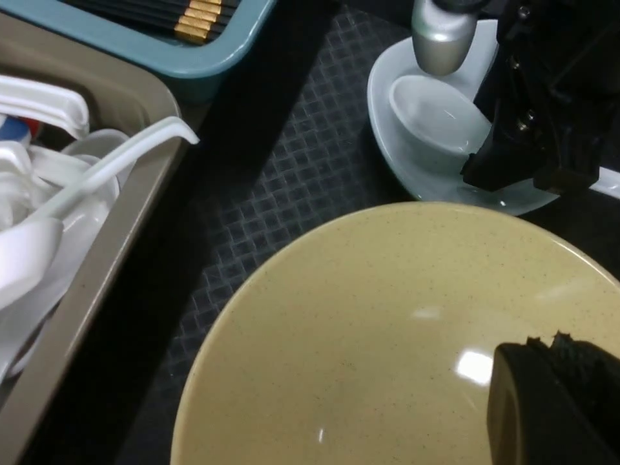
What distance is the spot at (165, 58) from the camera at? 0.290 m.
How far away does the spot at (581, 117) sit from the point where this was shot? 0.255 m.
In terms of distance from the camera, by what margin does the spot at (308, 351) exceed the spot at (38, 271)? 0.048 m.
